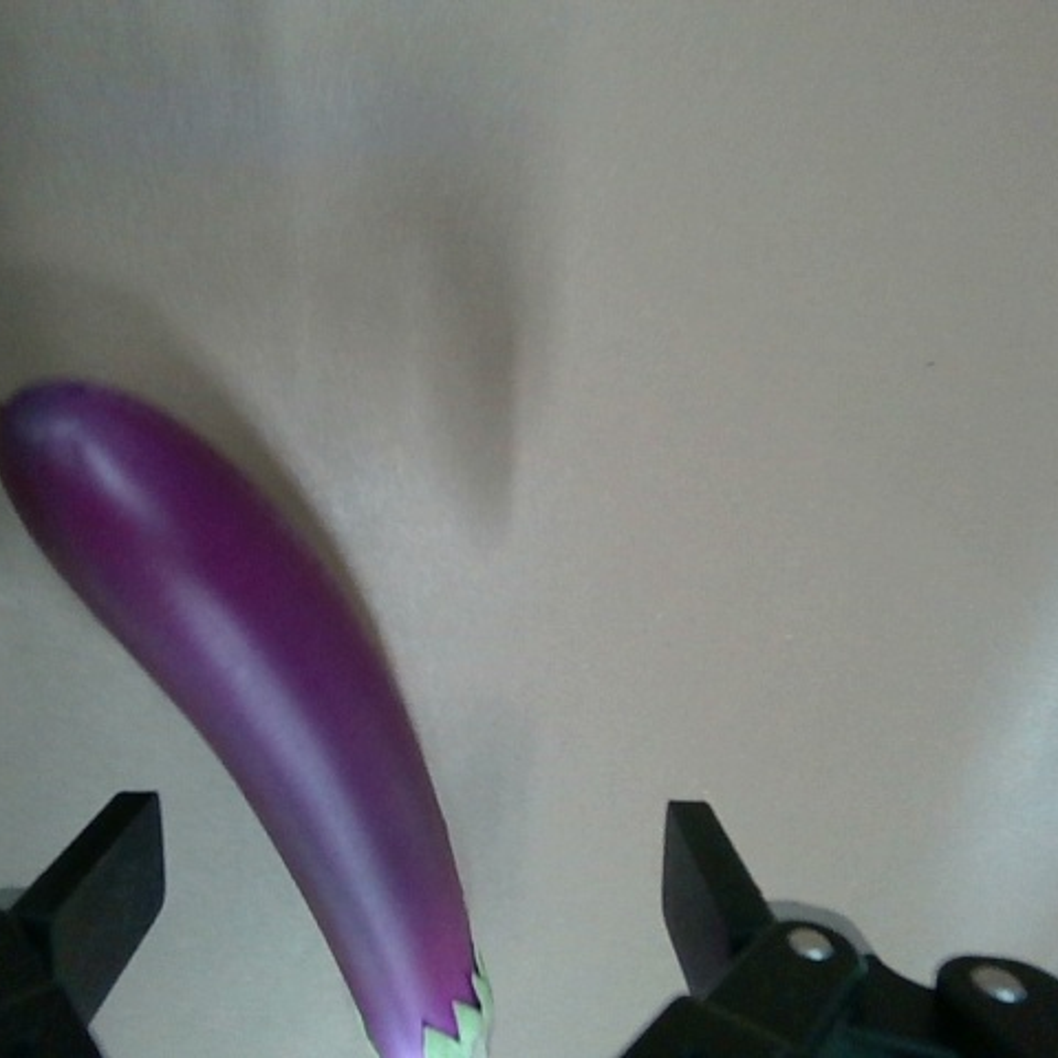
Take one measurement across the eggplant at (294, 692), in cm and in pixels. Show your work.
Real size ≈ 3.8 cm
Endpoints: (211, 749), (370, 642)
Size in the image = √((370 - 211)² + (749 - 642)²) = 192 px
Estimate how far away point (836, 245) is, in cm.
19.5
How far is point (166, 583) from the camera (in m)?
0.151
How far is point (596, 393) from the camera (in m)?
0.192
